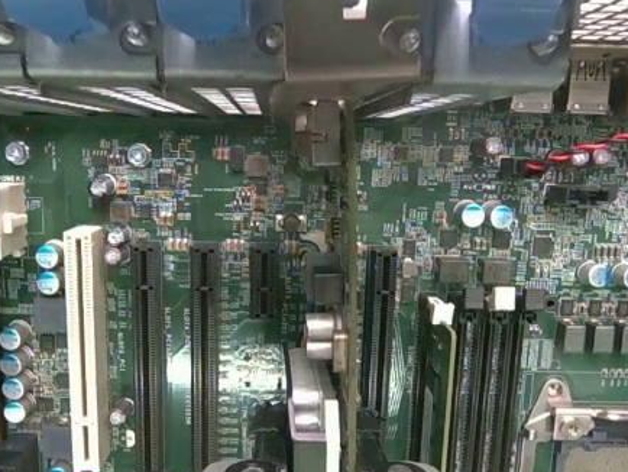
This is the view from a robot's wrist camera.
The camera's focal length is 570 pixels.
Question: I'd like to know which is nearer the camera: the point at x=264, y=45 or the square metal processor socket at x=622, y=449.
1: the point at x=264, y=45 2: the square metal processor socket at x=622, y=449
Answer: 1: the point at x=264, y=45

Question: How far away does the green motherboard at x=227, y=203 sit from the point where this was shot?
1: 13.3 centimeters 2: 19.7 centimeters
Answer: 2: 19.7 centimeters

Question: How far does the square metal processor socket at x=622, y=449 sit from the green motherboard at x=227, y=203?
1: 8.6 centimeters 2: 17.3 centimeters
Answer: 2: 17.3 centimeters

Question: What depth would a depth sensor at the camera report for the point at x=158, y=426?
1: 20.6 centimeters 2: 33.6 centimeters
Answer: 1: 20.6 centimeters

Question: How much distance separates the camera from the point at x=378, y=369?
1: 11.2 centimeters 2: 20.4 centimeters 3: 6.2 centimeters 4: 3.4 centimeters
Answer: 2: 20.4 centimeters

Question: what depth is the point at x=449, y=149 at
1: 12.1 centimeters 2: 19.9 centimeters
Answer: 2: 19.9 centimeters

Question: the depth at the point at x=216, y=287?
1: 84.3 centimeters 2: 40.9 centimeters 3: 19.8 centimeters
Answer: 3: 19.8 centimeters

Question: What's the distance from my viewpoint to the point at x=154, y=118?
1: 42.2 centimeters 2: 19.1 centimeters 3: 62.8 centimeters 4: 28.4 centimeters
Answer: 2: 19.1 centimeters

